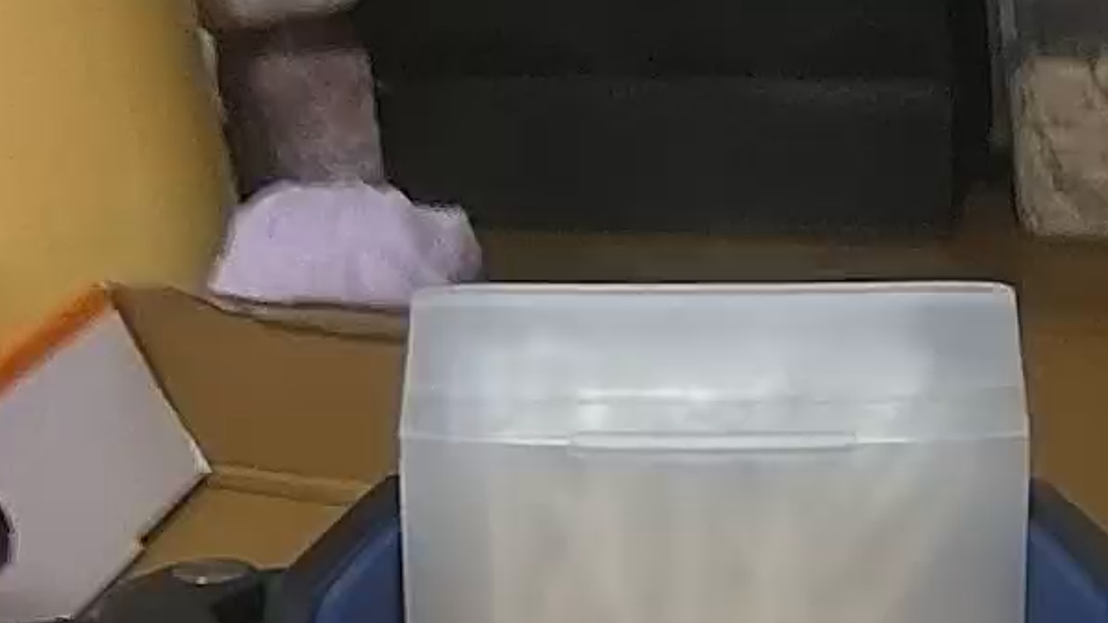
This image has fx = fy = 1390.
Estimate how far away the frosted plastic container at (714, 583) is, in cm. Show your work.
Physical size ≈ 5.4 cm
Edge pixels: (404, 596), (1025, 596)
Size in pixels = 1025 − 404 = 621 px
Distance = focal length × physical size ÷ size in pixels = 1390 × 5.4 ÷ 621 = 12.1 cm
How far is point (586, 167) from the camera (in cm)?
57.6
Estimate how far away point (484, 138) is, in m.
0.59
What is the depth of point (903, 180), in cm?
52.7
